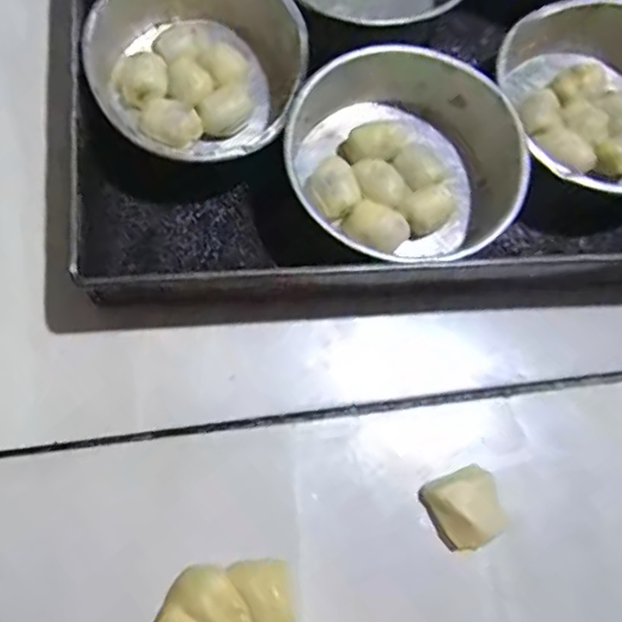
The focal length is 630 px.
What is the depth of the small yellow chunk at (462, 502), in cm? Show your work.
Endpoints: (447, 474), (478, 548)
Real size ≈ 5.0 cm
Size in pixels = sqrt((478 - 447)^2 + (548 - 474)^2) = 80 px
Distance = focal length * real size / size in pixels = 630 * 5.0 / 80 = 39.4 cm
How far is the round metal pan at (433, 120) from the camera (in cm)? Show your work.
Endpoints: (283, 153), (530, 153)
Real size ≈ 17.1 cm
Size in pixels = 530 - 283 = 247 px
Distance = focal length * real size / size in pixels = 630 * 17.1 / 247 = 43.6 cm
